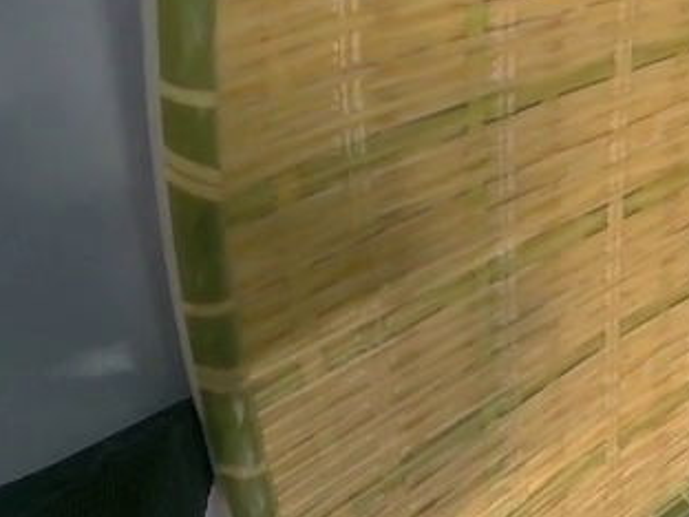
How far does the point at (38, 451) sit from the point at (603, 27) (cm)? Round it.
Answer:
13 centimeters or so.
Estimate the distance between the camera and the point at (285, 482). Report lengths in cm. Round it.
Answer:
Looks like 16 centimeters.
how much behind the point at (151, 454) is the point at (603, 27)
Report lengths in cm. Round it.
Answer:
Depth difference is 5 centimeters.
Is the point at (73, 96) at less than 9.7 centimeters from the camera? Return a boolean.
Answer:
False
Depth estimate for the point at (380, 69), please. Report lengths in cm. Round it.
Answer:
15 centimeters or so.
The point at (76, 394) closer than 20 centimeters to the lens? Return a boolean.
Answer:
True
